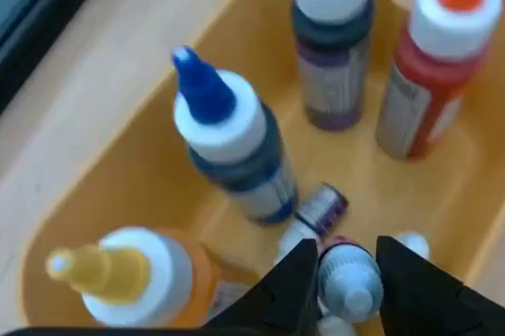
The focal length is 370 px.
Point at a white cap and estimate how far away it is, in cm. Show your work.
Pixel: (328, 0)
Edges: (296, 2), (366, 2)
Size in pixels = 366 - 296 = 70 px
Physical size ≈ 2.6 cm
Depth = focal length * physical size / size in pixels = 370 * 2.6 / 70 = 13.7 cm
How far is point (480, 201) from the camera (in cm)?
17.6
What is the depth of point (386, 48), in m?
0.20
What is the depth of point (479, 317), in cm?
6.1
